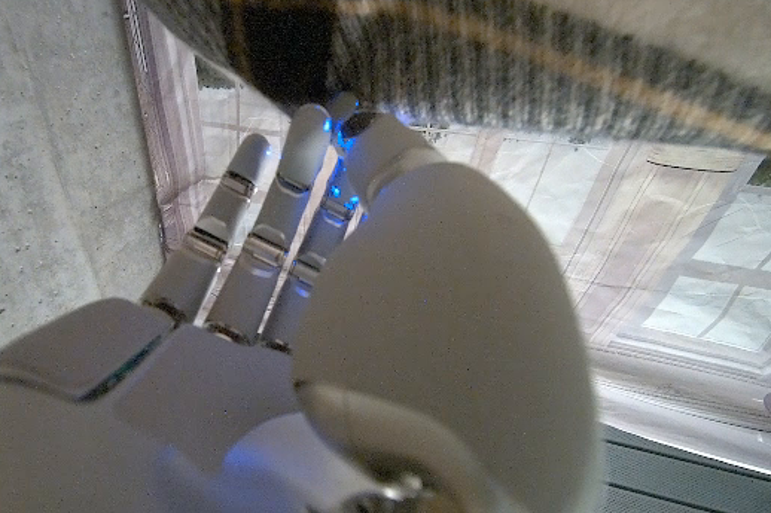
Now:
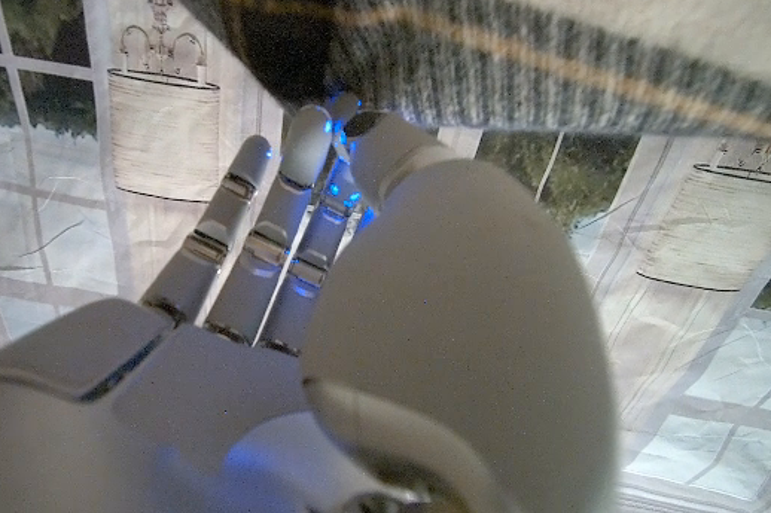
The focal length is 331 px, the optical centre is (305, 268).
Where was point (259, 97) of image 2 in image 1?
hidden
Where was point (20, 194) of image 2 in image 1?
[229, 130]
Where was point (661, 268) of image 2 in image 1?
[667, 156]
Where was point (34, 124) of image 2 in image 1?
[243, 86]
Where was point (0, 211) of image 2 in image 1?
[216, 142]
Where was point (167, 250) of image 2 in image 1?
hidden
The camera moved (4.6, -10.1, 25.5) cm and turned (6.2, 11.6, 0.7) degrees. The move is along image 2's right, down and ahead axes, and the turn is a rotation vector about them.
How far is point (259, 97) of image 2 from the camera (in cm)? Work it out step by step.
Match in image 1: hidden, so can't triangulate
Depth by eye ≈ 32.2 cm
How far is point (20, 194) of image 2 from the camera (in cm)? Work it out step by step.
Match in image 1: (229, 130)
Lens distortion: small, but non-square pixels can throw off triangulation
Depth by eye ≈ 38.8 cm
